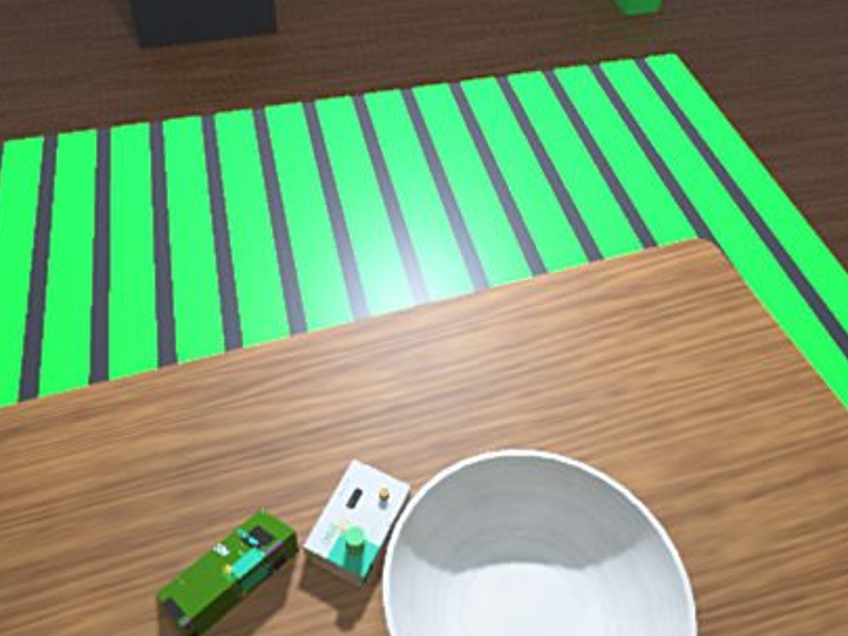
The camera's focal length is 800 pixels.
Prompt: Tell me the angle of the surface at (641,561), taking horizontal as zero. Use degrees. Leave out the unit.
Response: 58

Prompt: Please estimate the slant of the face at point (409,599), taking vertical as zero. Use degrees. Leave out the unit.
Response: 35

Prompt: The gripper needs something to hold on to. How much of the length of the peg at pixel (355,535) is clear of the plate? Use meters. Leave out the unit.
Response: 0.017

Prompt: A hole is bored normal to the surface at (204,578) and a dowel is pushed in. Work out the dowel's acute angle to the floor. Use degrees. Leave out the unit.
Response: 50

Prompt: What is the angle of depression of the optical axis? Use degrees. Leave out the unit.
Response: 52

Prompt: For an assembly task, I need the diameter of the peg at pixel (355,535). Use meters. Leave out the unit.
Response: 0.012

